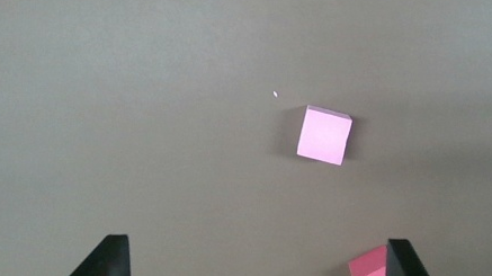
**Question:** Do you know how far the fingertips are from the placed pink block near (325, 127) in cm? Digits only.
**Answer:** 41.2

